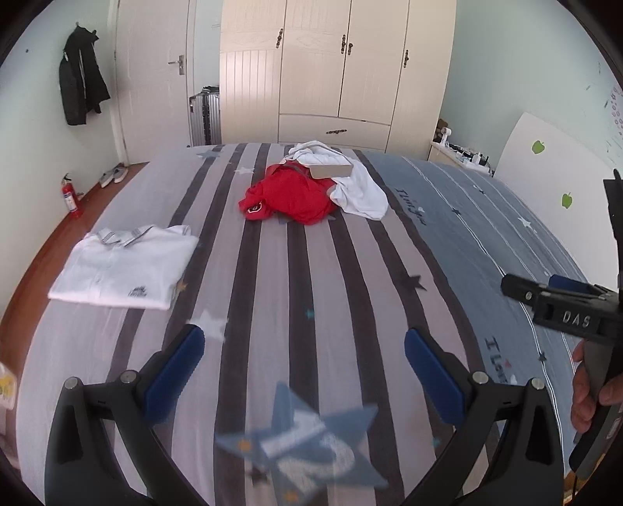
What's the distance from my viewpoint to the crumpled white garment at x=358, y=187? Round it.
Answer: 25 in.
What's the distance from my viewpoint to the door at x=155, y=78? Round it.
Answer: 54 in.
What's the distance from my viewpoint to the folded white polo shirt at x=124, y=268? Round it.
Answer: 15 in.
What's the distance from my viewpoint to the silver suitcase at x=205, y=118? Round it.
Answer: 55 in.
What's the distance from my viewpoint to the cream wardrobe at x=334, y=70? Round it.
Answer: 47 in.
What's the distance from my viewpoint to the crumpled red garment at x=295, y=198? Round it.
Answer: 22 in.
